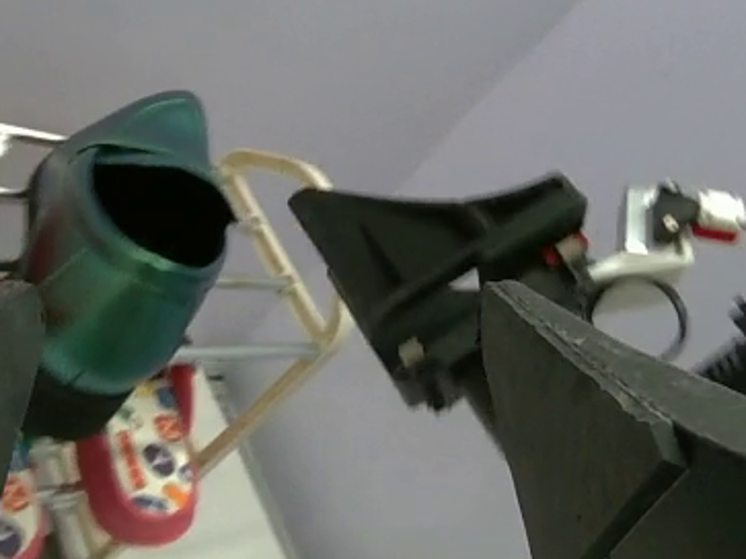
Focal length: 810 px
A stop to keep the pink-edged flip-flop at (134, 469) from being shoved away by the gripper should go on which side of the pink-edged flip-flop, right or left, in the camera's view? left
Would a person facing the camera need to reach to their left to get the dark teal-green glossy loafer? no
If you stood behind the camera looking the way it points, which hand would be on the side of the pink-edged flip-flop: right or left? left
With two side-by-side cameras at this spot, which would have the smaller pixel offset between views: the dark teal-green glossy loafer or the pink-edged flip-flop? the pink-edged flip-flop
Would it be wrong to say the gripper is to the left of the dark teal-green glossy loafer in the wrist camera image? yes
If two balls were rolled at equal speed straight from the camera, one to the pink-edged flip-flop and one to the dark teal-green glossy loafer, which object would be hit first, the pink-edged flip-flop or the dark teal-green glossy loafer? the dark teal-green glossy loafer
